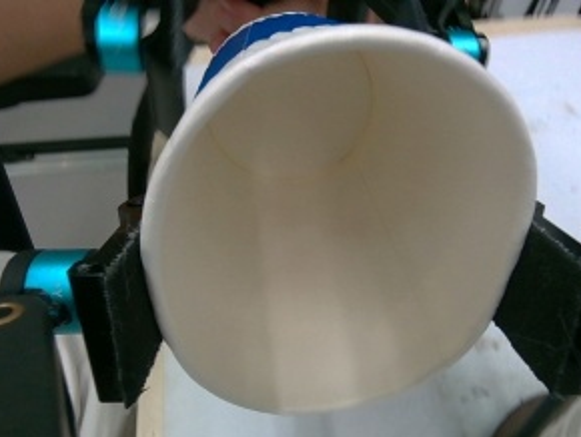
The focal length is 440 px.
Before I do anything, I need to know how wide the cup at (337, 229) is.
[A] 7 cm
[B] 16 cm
A

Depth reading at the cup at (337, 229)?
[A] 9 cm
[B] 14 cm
B

